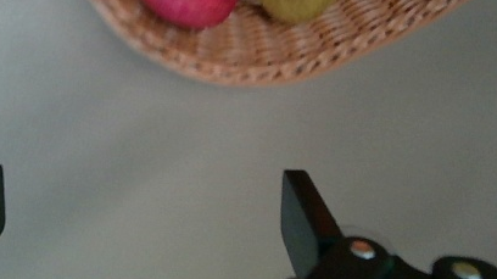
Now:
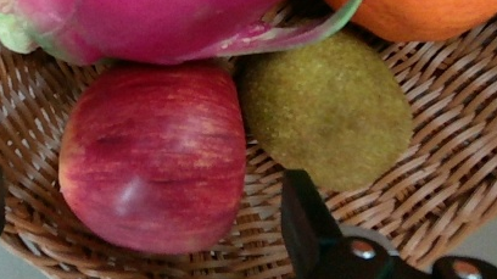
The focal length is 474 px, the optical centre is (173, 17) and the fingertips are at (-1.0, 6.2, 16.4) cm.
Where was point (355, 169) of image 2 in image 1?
[302, 6]
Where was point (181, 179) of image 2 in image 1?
out of view
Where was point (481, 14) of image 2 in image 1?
out of view
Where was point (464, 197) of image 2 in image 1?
[356, 35]
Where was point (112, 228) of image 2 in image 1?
out of view
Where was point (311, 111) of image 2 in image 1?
out of view
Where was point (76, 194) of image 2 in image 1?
out of view
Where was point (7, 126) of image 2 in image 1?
out of view
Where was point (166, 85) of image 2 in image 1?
out of view
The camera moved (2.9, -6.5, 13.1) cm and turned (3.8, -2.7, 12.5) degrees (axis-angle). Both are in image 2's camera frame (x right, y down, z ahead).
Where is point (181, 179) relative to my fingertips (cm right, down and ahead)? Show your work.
Same point in image 1: out of view, so can't triangulate
Depth ≈ 14.6 cm
Right of the camera = (x - centre x) * depth / focal length = (181 - 173) * 14.6 / 474 = 0.2 cm
Down from the camera = (y - centre y) * depth / focal length = (179 - 17) * 14.6 / 474 = 5.0 cm
From the fingertips = (right, down, depth) - fingertips = (0.2, 5.0, 14.6) - (-1.0, 6.2, 16.4) = (1.2, -1.2, -1.8) cm
Between the fingers? maybe
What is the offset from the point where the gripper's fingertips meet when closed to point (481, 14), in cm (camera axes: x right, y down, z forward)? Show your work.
Same point in image 1: out of view, so can't triangulate
Depth ≈ 14.9 cm
Right of the camera = (x - centre x) * depth / focal length = (481 - 173) * 14.9 / 474 = 9.7 cm
Down from the camera = (y - centre y) * depth / focal length = (14 - 17) * 14.9 / 474 = -0.1 cm
From the fingertips = (right, down, depth) - fingertips = (9.7, -0.1, 14.9) - (-1.0, 6.2, 16.4) = (10.7, -6.3, -1.5) cm
Between the fingers? no
